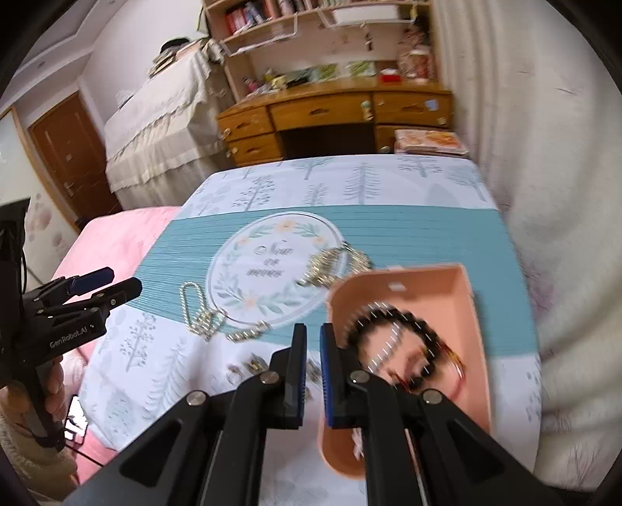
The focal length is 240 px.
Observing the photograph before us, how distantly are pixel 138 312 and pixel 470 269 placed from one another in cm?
49.8

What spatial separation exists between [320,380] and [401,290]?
0.12 meters

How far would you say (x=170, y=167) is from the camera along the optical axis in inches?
49.64

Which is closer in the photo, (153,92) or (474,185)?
(474,185)

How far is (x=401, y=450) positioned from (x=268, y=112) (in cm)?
124.9

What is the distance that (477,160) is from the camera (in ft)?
2.05

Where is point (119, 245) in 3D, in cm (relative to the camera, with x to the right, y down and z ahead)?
(-83.7, -10.1, 78.0)

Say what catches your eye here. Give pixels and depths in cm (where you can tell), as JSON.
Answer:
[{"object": "silver chain", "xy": [194, 308]}, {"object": "gold necklace", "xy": [330, 265]}, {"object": "peach box", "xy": [451, 284], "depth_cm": 20.9}, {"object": "red cord bracelet", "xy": [457, 364]}, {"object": "black bead bracelet", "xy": [406, 321]}]

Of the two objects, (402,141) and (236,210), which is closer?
(236,210)

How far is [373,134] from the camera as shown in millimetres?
939

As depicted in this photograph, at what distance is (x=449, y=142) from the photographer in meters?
0.64

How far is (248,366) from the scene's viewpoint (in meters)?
0.23

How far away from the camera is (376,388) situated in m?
0.07

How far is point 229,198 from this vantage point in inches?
18.40

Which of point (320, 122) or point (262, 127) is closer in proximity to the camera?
point (320, 122)

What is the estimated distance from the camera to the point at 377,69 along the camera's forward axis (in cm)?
100.1

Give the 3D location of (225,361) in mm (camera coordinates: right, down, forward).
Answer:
(-97, 104, 238)

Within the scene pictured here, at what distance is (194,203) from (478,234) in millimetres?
572
